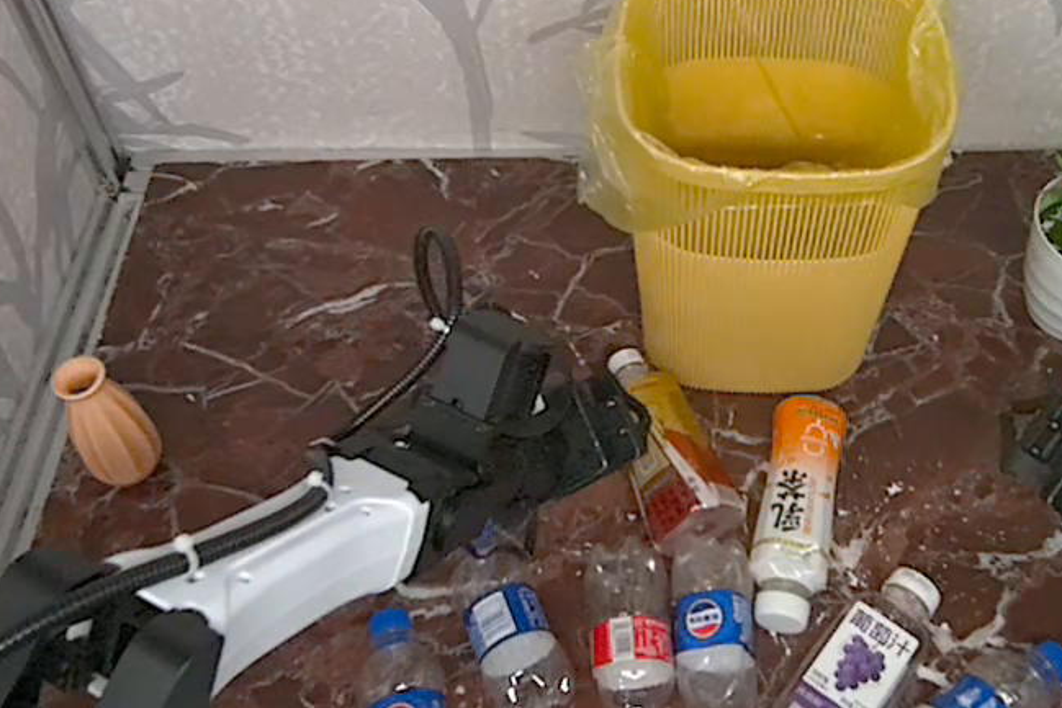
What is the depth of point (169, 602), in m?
0.49
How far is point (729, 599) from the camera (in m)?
0.87
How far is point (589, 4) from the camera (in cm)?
111.8
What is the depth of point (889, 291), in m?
0.99
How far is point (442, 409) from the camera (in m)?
0.71
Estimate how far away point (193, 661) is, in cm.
45.5
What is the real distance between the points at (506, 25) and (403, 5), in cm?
9.8
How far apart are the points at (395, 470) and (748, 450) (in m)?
0.43
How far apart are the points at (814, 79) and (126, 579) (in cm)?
71.4
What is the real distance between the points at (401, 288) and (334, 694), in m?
0.38
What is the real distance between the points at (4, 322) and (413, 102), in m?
0.43
